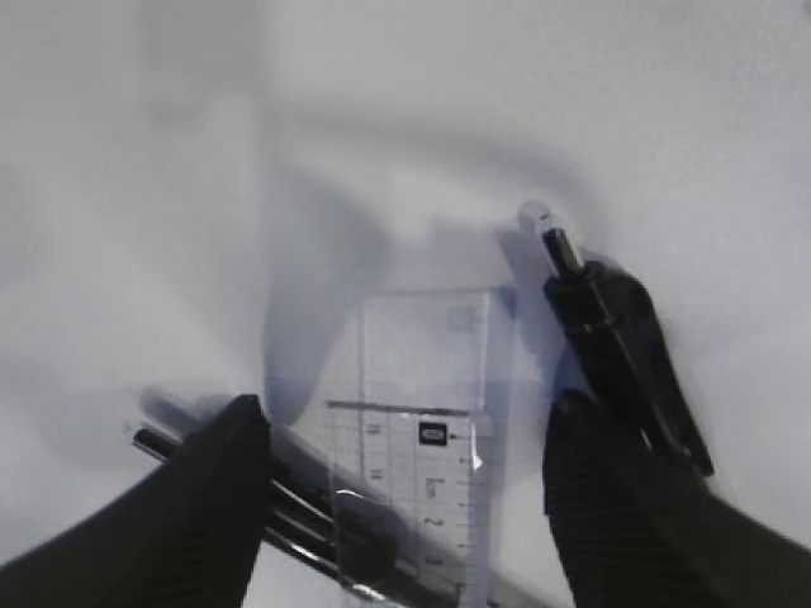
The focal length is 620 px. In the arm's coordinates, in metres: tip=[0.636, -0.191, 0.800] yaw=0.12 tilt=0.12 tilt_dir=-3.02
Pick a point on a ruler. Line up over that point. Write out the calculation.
Ruler: at (425, 419)
Going straight down, the gripper lands at: (402, 410)
Error right in the picture ~ 0.005 m
Error up in the picture ~ 0.007 m
Picture right, in the arm's axes = (cos(yaw), sin(yaw)) = (cos(0.12), sin(0.12)) = (0.993, 0.120)
Picture up, in the arm's axes = (-sin(yaw), cos(yaw)) = (-0.120, 0.993)
Move = error right * picture right + error up * picture up = 0.005 * (0.993, 0.120) + 0.007 * (-0.120, 0.993) = (0.004, 0.008) m
Goal = tip + move = (0.636, -0.191) + (0.004, 0.008) = (0.640, -0.183) m
Distance to move = sqrt(0.004**2 + 0.008**2) = 0.009 m
Lined up before moving (within 0.02 m)? 0.009 < 0.02, so yes
